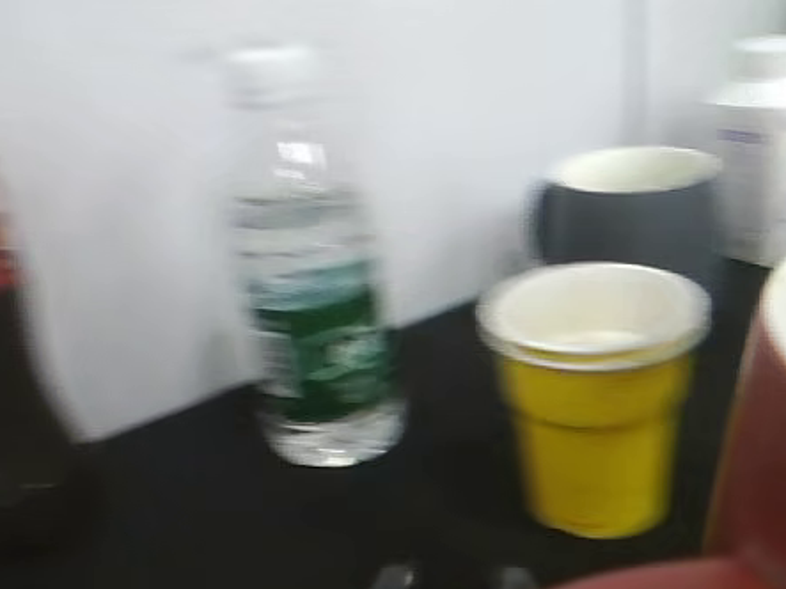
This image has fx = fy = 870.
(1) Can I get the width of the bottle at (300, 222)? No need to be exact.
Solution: Around 2 inches across.
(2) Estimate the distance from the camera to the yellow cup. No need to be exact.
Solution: It's 11 inches away.
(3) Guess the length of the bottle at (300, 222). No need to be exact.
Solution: It's 7 inches long.
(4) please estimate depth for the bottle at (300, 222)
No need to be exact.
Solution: About 13 inches.
